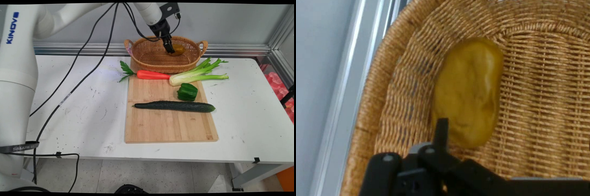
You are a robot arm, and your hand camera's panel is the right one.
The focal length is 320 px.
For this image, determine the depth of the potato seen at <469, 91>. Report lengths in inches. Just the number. 9.7
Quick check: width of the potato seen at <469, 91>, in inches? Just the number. 2.0
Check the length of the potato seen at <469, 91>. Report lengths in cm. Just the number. 8.9
